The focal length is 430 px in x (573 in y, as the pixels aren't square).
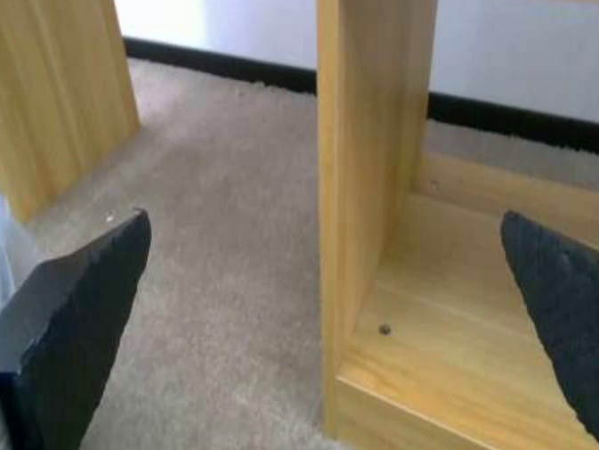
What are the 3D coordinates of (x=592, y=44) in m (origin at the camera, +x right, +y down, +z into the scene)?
(0.523, -0.242, 0.774)

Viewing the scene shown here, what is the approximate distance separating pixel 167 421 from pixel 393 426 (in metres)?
0.284

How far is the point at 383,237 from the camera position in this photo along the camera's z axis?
536 millimetres

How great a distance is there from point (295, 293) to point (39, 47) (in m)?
0.580

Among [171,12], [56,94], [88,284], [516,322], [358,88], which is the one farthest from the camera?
[171,12]

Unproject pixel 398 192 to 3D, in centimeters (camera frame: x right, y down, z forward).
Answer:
(12.9, -3.2, 57.1)

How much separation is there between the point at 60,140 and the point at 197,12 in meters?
0.460

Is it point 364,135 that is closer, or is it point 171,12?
point 364,135

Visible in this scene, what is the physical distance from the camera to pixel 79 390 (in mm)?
84

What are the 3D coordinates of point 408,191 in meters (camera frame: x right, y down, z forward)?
(0.157, -0.037, 0.631)

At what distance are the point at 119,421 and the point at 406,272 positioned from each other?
0.393 meters

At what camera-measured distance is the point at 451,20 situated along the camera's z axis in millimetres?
862

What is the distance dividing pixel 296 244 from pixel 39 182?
51.6cm

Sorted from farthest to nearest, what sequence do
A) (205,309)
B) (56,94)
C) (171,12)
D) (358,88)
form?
(171,12) → (56,94) → (205,309) → (358,88)

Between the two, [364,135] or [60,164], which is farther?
[60,164]

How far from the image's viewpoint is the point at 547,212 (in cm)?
59.8

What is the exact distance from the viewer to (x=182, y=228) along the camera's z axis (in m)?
0.782

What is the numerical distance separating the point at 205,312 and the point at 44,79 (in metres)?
0.474

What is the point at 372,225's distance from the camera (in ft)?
1.559

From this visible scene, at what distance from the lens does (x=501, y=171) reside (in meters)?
0.659

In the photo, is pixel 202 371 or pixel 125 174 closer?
pixel 202 371

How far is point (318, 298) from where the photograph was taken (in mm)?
663

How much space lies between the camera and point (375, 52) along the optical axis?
1.224 feet
